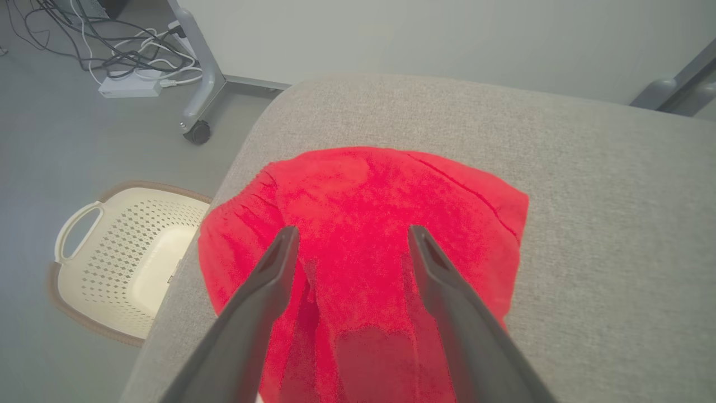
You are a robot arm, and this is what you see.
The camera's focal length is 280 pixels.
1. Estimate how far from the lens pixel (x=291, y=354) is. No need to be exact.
5 inches.
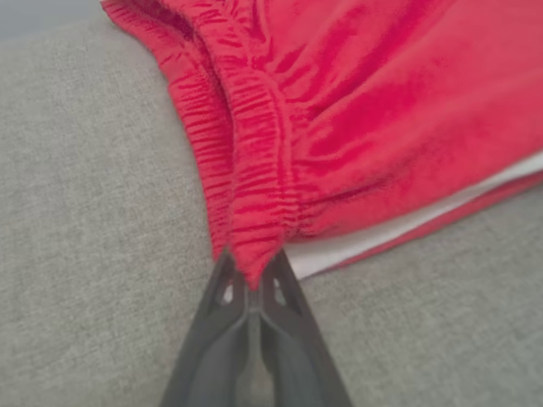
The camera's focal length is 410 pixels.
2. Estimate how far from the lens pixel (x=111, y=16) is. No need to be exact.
7 inches.
